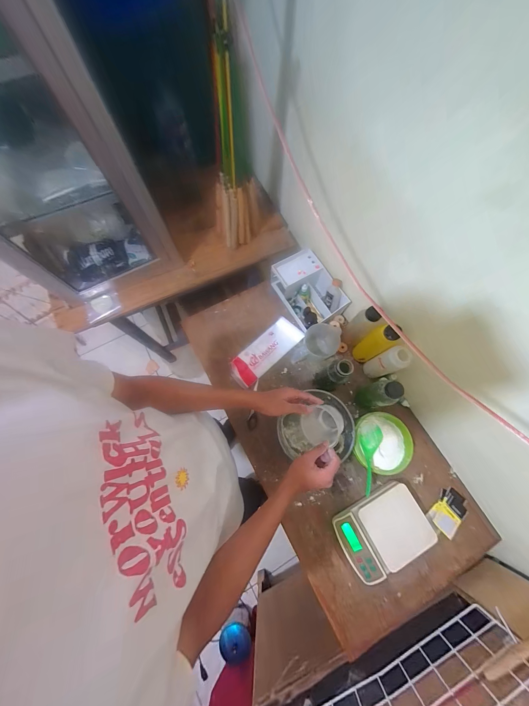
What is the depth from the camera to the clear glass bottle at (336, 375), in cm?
67.1
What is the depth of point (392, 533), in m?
0.595
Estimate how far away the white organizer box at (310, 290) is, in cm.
79.8
